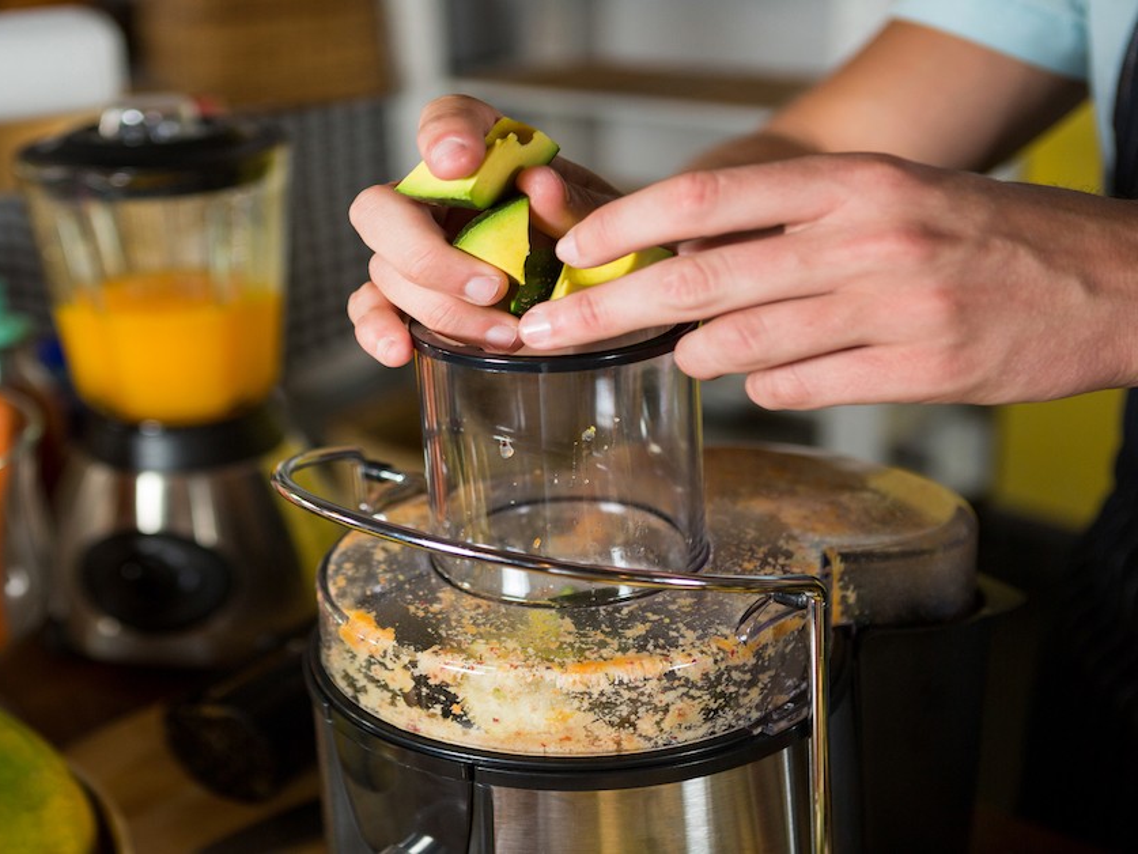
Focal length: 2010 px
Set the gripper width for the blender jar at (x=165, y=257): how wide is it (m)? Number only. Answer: 0.15
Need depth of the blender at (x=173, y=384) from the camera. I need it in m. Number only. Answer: 1.23
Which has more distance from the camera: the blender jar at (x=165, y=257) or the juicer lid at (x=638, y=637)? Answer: blender jar
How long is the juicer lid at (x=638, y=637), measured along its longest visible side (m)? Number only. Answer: 0.27
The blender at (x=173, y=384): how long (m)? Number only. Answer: 0.35
